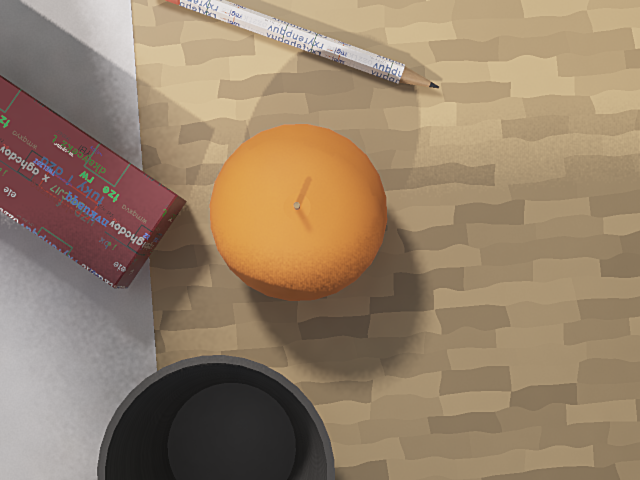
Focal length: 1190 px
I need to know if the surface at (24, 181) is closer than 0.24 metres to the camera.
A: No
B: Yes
A

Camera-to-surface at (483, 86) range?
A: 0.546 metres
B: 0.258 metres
A

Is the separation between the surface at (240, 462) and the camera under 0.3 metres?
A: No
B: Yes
A

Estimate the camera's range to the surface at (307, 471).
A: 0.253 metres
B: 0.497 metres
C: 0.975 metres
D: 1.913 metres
B

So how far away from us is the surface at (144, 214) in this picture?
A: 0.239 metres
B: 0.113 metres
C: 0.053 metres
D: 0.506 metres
D

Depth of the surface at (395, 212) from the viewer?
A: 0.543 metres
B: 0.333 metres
A

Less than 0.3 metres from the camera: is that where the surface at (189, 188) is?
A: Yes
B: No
B

